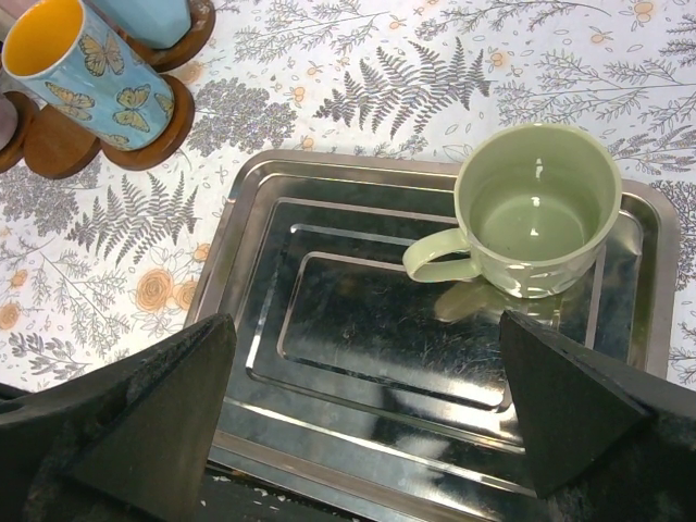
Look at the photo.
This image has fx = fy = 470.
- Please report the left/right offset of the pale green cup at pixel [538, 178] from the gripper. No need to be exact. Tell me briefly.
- 5 in to the right, roughly.
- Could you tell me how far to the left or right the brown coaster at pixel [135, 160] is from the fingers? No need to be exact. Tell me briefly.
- It comes to 9 in to the left.
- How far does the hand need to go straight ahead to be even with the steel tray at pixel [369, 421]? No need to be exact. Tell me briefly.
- Around 2 in to go.
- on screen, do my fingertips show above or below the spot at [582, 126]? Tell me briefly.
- In the shot, the fingertips are below the spot at [582, 126].
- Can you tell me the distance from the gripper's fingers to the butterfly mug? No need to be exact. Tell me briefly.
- Close to 14 in.
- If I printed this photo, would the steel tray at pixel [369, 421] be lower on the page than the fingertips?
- Yes.
